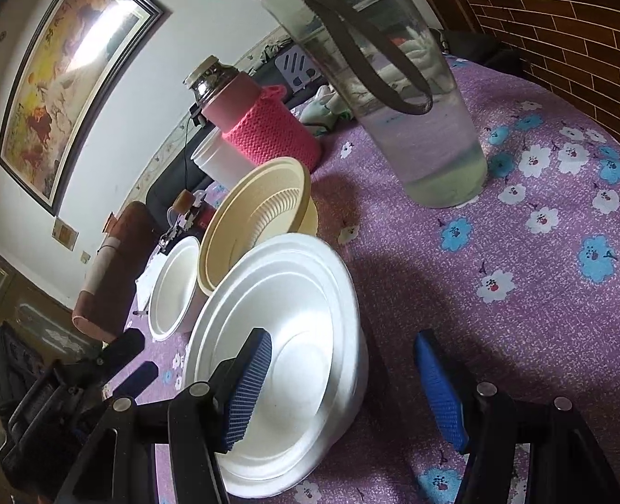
Please determine how far apart the spot at <439, 303> and the spot at <103, 201> are. Use centimeters. Answer in a sentence.

They're about 237.1 cm apart.

Find the distance between the spot at <198, 243> and the spot at <478, 229>. Use centimeters. Answer in a sentence.

That's roughly 28.5 cm.

Say whether the spot at <478, 229> is located less than 34 cm from the camera that shot this.

Yes

